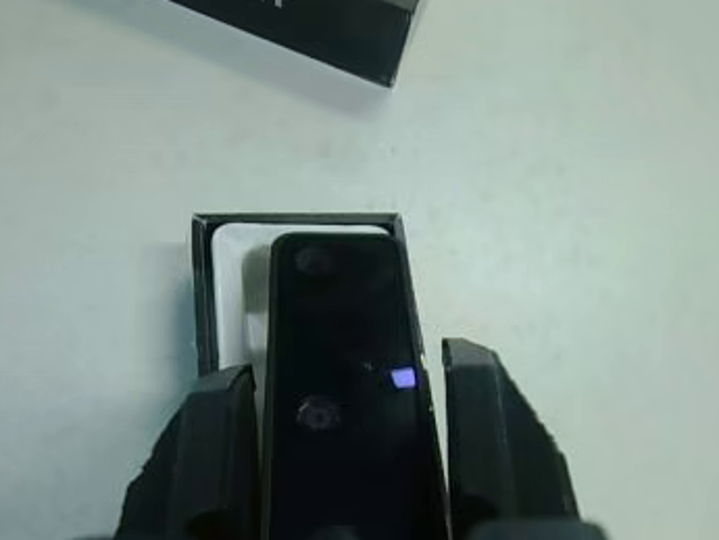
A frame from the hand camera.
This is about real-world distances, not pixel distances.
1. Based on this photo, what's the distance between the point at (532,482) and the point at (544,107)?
15.5 centimetres.
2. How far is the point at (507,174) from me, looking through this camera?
19.2 centimetres.
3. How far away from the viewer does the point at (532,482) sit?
7.6 centimetres.
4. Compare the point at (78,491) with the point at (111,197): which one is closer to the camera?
The point at (78,491).
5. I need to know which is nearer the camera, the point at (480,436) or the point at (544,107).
The point at (480,436).
